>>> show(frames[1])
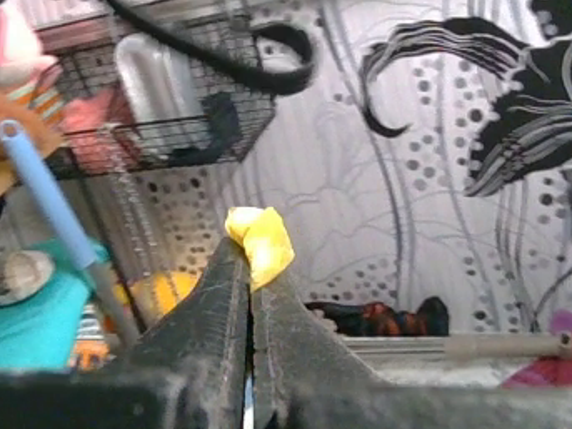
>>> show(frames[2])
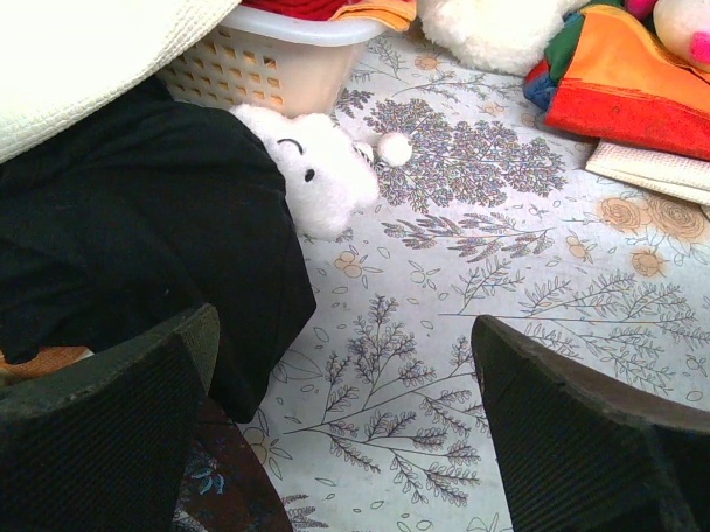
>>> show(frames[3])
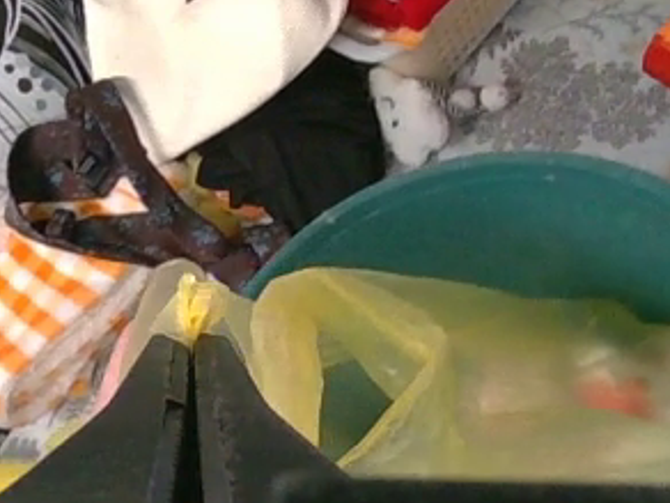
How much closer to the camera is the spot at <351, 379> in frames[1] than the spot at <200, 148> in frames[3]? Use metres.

0.705

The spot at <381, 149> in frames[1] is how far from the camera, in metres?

0.778

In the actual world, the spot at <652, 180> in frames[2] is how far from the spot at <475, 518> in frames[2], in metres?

0.254

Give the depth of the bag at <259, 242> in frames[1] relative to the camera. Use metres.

0.131

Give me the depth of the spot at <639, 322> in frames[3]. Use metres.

0.419

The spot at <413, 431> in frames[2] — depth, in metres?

0.232

